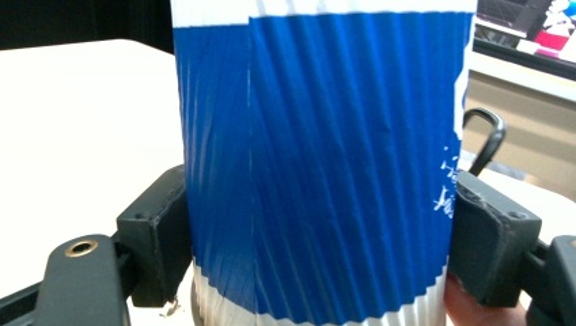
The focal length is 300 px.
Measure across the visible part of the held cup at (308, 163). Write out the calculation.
Physical span ≈ 5.5 cm
Edge pixels: (185, 163), (455, 163)
Span in the image = 455 - 185 = 270 px
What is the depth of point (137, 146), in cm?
29.0
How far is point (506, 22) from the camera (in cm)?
146.5
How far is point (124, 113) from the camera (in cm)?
33.4
